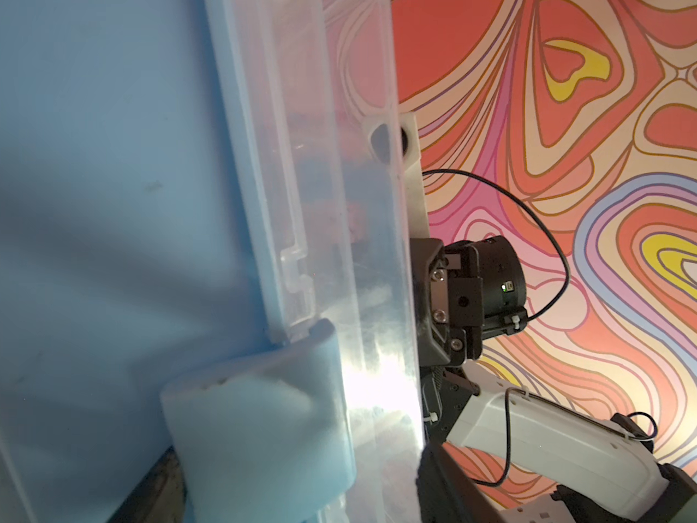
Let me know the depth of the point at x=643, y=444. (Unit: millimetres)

Approximately 372 mm

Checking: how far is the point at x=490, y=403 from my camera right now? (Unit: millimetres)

Approximately 320 mm

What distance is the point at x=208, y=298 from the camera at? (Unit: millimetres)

Approximately 92 mm

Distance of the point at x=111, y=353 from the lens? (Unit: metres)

Approximately 0.09 m

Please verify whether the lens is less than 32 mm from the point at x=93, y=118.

No

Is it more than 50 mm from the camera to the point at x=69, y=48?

Yes

